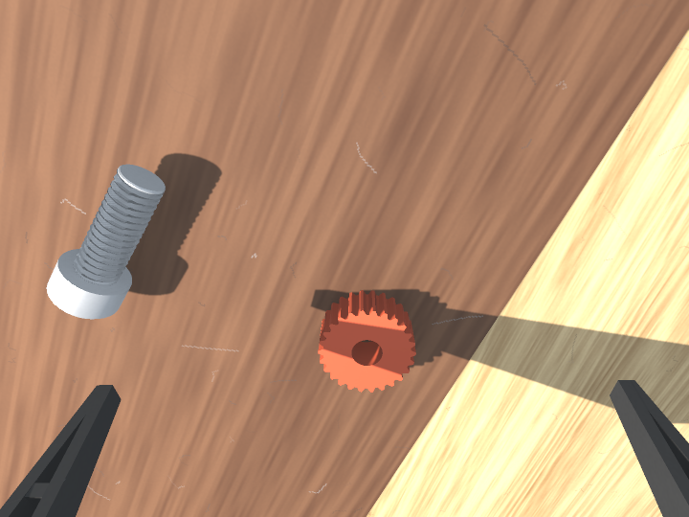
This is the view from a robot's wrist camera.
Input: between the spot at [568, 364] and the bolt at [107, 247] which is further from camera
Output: the spot at [568, 364]
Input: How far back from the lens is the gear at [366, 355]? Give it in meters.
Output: 0.14 m
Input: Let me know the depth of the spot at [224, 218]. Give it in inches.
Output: 5 in
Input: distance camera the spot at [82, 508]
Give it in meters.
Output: 0.18 m
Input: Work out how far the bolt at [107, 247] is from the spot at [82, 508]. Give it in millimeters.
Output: 120 mm
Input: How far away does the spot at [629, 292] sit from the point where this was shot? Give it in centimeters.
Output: 13 cm
